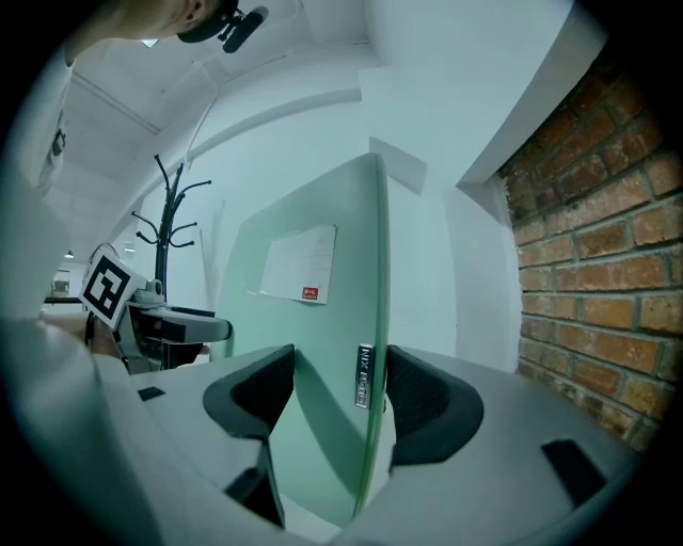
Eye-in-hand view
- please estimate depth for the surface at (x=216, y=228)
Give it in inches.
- The camera is 26.6 in from the surface at (x=216, y=228).
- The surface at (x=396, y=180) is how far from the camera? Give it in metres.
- About 0.547 m.
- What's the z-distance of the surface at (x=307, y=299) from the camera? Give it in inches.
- It's about 4.2 in away.
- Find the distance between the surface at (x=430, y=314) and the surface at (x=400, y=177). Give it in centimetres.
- Best guess: 48.5 cm.
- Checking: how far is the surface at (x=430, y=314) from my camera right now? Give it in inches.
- It's 18.5 in away.
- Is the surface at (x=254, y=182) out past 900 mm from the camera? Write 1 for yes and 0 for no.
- 0
